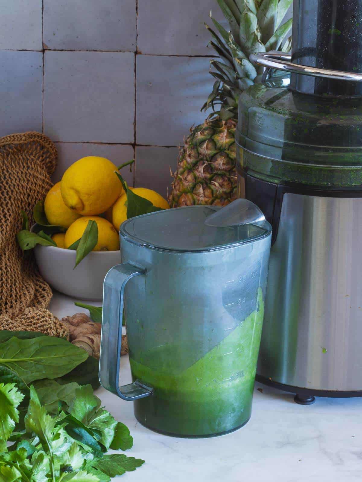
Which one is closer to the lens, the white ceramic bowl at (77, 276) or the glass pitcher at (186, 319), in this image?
The glass pitcher
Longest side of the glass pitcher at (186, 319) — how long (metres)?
0.191 metres
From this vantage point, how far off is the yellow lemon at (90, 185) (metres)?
1.026 metres
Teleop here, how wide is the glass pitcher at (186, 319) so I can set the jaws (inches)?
5.2 inches
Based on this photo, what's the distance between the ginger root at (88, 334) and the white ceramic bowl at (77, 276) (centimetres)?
11.9 centimetres
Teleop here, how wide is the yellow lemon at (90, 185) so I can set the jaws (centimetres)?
6.4 centimetres
